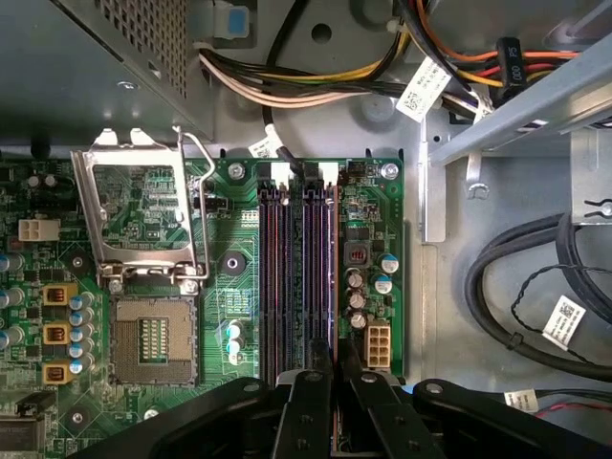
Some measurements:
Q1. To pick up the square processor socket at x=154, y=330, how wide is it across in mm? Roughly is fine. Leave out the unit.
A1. 41

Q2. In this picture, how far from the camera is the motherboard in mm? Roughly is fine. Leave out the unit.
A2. 178

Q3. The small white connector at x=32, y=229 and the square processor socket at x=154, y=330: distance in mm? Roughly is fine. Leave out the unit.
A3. 71

